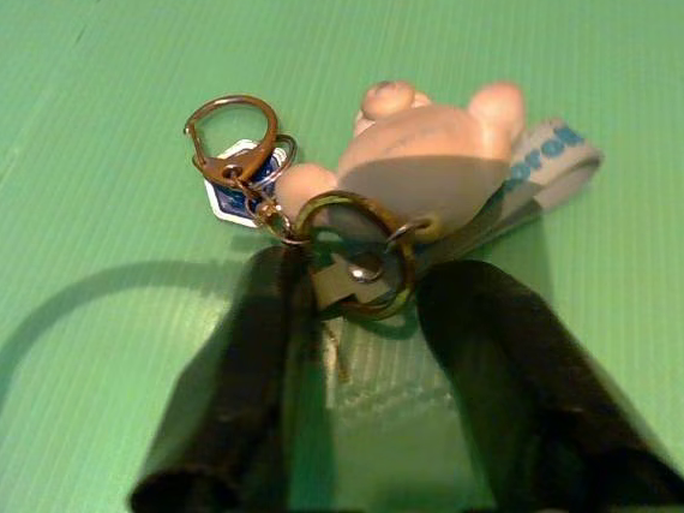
Input: quick check: the spot at 76,99 or the spot at 59,263 closer to cam?
Output: The spot at 59,263.
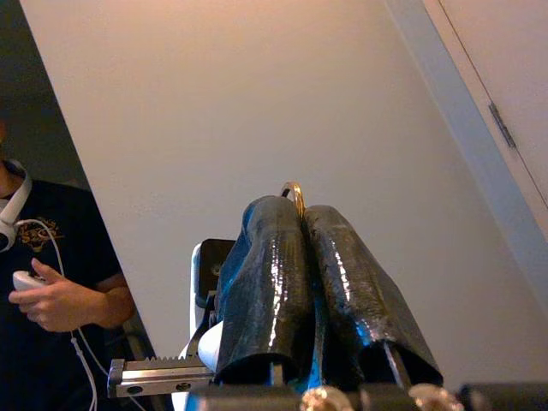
Input: quick check: the spot at 62,286 or the spot at 67,227 closer to cam?
Output: The spot at 62,286.
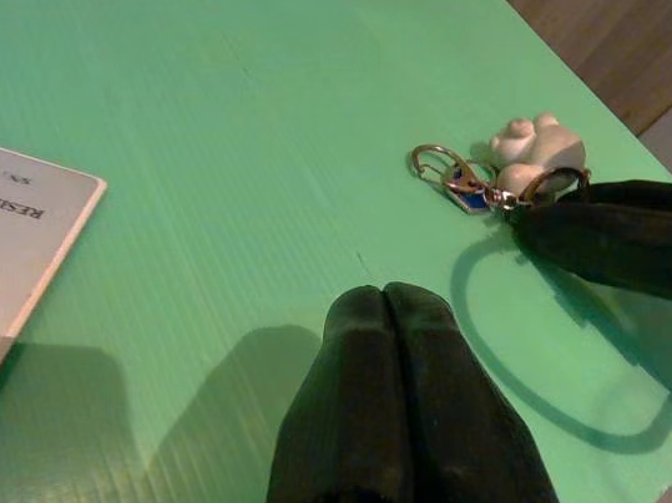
Input: quick check: the spot at 521,438 or the spot at 23,323 closer to cam?
Output: The spot at 521,438.
